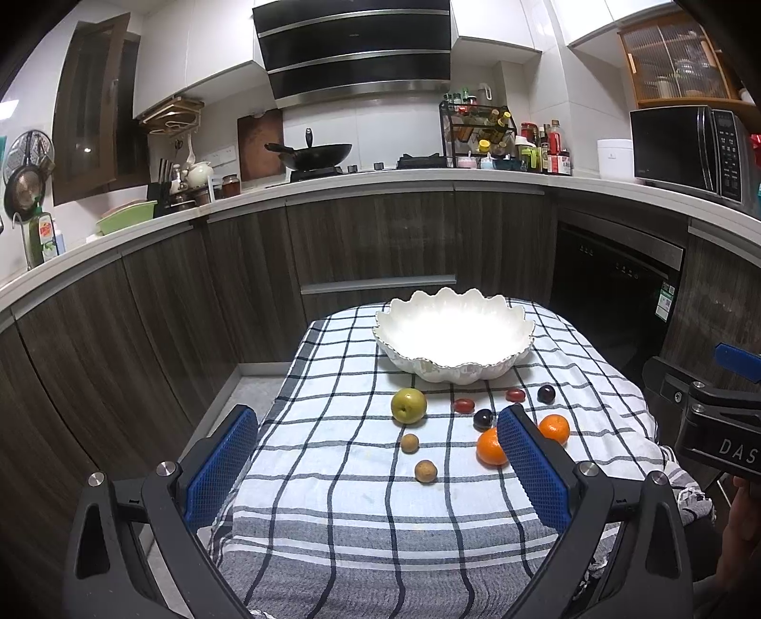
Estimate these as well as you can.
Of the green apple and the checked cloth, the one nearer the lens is the checked cloth.
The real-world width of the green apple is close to 4.6 cm.
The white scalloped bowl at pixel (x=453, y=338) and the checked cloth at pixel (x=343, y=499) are 37.2 cm apart.
